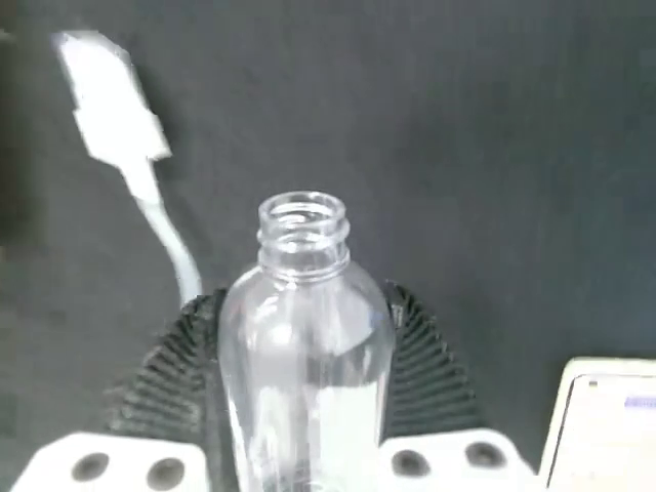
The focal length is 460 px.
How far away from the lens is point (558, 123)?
19.7cm

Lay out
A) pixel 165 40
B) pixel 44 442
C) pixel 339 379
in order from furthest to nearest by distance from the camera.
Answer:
pixel 44 442, pixel 165 40, pixel 339 379

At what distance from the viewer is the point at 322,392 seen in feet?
0.36

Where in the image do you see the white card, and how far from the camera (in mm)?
[605, 432], 238 mm

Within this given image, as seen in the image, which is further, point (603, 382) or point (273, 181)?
point (603, 382)

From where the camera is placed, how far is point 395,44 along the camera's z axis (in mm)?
185

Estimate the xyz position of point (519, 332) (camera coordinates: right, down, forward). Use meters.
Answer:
(0.095, 0.044, 0.223)

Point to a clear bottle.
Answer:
(299,257)

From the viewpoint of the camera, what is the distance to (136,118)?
187 millimetres

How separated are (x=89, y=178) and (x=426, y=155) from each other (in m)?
0.14

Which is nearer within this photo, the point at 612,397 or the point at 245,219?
the point at 245,219

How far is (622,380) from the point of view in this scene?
23.1 centimetres

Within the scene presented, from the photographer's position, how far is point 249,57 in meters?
0.18

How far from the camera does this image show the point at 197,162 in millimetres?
193

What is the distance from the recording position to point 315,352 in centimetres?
10.7

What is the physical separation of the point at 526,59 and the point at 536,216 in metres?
0.07

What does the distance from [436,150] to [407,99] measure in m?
0.02

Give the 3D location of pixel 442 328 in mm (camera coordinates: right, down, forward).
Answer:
(58, 42, 221)

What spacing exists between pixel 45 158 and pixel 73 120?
20 millimetres
